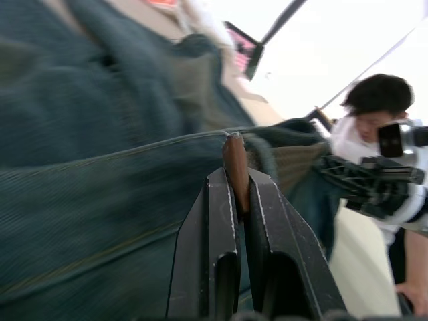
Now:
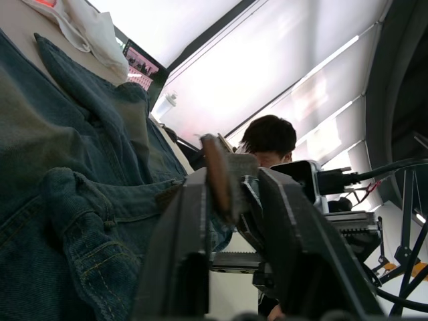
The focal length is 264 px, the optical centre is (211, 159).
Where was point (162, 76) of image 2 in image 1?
[258, 52]
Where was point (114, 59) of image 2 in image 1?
[224, 43]
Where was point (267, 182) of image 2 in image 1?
on the gripper
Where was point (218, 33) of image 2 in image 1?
out of view
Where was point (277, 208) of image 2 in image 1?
on the gripper
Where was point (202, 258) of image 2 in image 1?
on the gripper
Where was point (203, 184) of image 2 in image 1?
on the gripper
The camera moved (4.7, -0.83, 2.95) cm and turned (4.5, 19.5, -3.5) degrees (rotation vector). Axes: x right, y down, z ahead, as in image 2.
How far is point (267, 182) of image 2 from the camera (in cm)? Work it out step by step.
Same point in image 1: it moves with the camera, so can't triangulate
Depth ≈ 8.9 cm
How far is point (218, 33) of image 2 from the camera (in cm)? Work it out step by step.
Same point in image 1: out of view, so can't triangulate
Depth ≈ 148.1 cm
